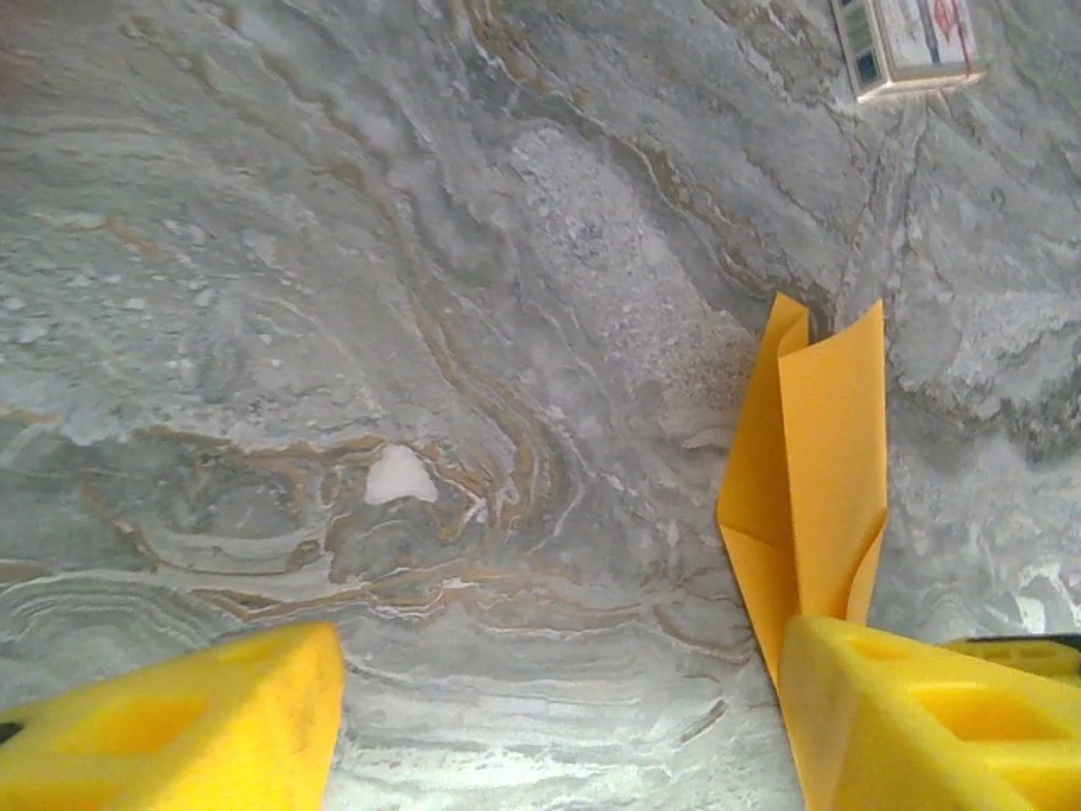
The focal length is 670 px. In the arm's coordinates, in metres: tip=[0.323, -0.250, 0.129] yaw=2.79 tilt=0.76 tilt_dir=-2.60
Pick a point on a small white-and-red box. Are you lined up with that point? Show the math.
Small white-and-red box: pixel (909, 43)
Spot straight below the gripper: (359, 571)
Offset right in the image ≈ 0.244 m
Offset up in the image ≈ 0.232 m
Image right, in the arm's axes = (cos(yaw), sin(yaw)) = (cos(2.79), sin(2.79)) = (-0.939, 0.344)
Image up, in the arm's axes = (-sin(yaw), cos(yaw)) = (-0.344, -0.939)
Move = offset right * image right + offset up * image up = 0.244 * (-0.939, 0.344) + 0.232 * (-0.344, -0.939) = (-0.309, -0.134) m
Goal = tip + move = (0.323, -0.250) + (-0.309, -0.134) = (0.014, -0.384) m
Distance to move = sqrt((-0.309)^2 + (-0.134)^2) = 0.337 m
Lined up (within 0.02 m)? 0.337 >= 0.02, so no
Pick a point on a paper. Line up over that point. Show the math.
Paper: pixel (820, 457)
Spot straight below the gripper: (359, 571)
Offset right in the image ≈ 0.159 m
Offset up in the image ≈ 0.034 m
Image right, in the arm's axes = (cos(yaw), sin(yaw)) = (cos(2.79), sin(2.79)) = (-0.939, 0.344)
Image up, in the arm's axes = (-sin(yaw), cos(yaw)) = (-0.344, -0.939)
Move = offset right * image right + offset up * image up = 0.159 * (-0.939, 0.344) + 0.034 * (-0.344, -0.939) = (-0.161, 0.023) m
Goal = tip + move = (0.323, -0.250) + (-0.161, 0.023) = (0.162, -0.227) m
Distance to move = sqrt((-0.161)^2 + 0.023^2) = 0.163 m
Lined up already (within 0.02 m)? 0.163 >= 0.02, so no
